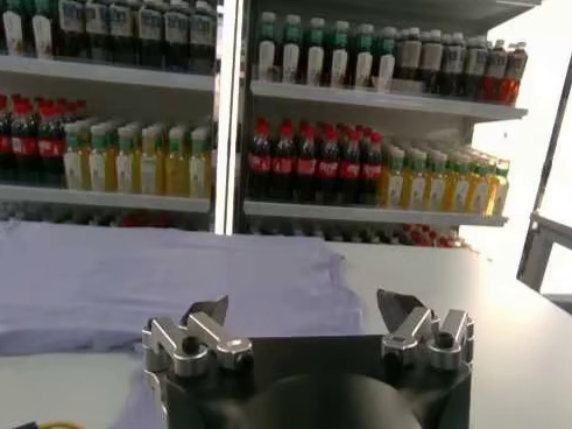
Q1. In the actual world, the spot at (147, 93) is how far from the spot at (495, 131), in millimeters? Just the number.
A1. 1315

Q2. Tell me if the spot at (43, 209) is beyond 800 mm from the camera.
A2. Yes.

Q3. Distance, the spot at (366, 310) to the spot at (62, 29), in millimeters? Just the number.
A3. 1152

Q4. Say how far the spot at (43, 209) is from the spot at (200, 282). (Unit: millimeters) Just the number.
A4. 1161

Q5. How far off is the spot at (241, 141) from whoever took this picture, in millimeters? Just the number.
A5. 1098

